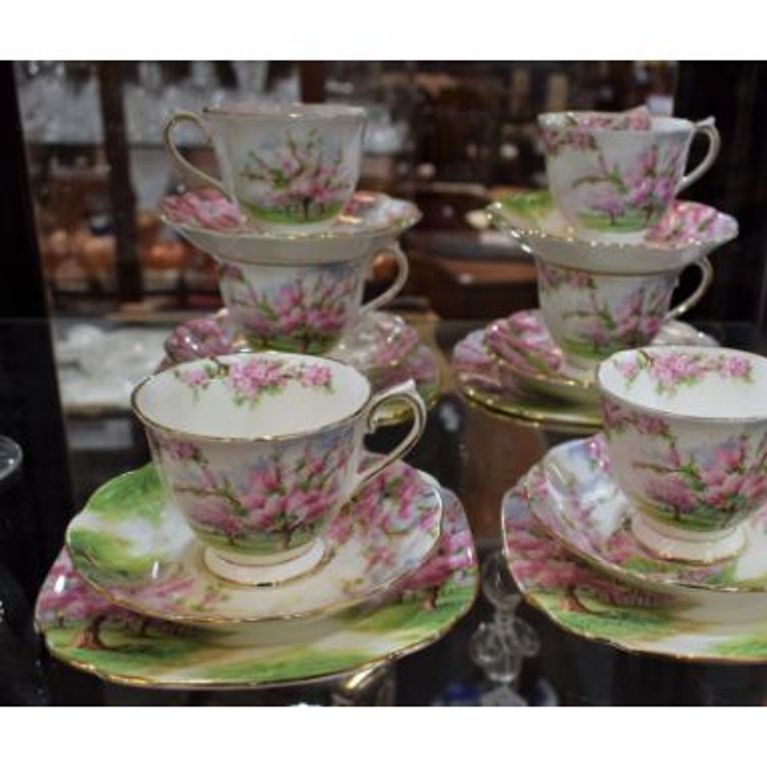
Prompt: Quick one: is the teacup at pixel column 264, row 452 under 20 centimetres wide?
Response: Yes.

